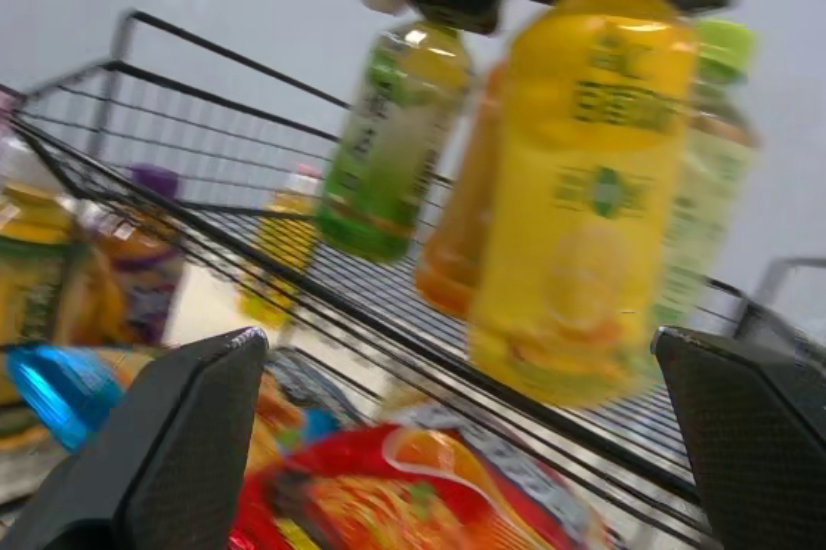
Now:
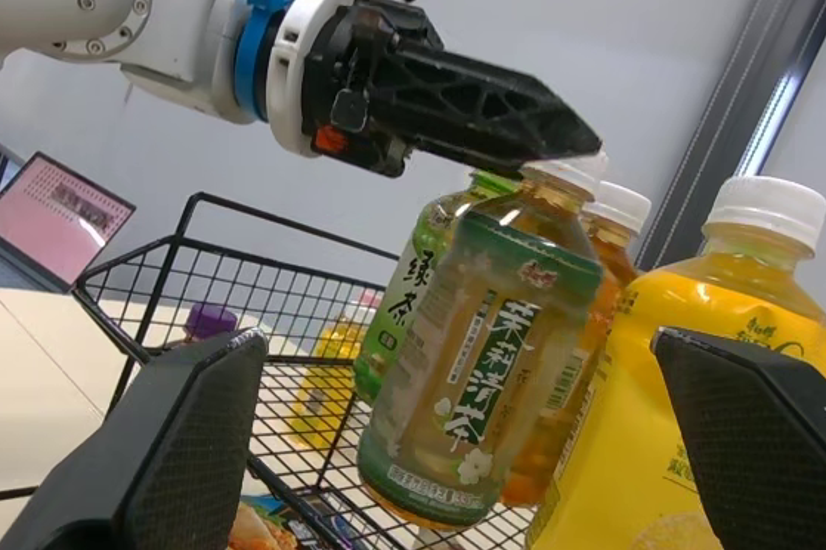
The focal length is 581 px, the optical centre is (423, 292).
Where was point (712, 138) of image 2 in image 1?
out of view
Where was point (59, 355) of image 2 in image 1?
out of view
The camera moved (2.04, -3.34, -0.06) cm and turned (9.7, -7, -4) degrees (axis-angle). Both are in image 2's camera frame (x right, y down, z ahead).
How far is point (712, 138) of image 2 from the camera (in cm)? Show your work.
In image 1: out of view, so can't triangulate
Depth by eye: about 75.0 cm
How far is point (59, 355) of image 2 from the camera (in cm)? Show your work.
In image 1: out of view, so can't triangulate
Depth by eye: about 57.2 cm
